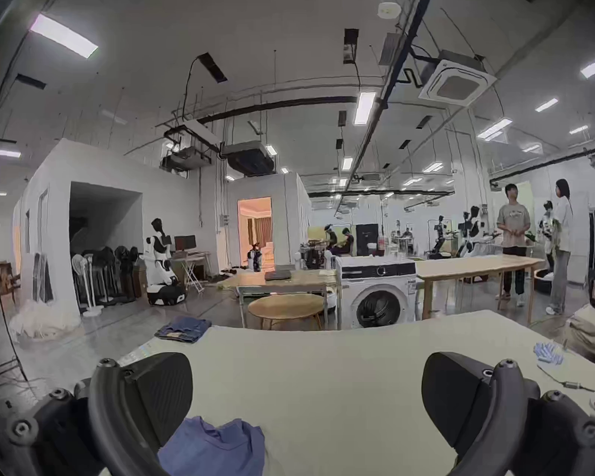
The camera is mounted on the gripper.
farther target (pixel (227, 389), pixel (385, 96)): pixel (385, 96)
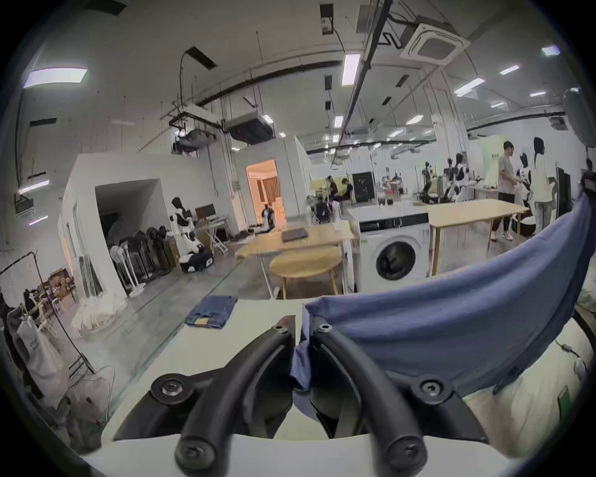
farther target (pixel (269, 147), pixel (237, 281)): pixel (269, 147)
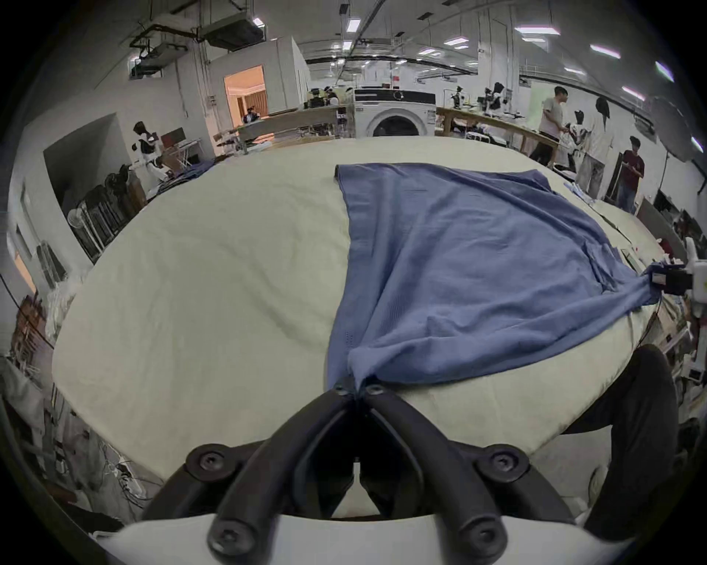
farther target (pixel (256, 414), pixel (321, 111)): pixel (321, 111)
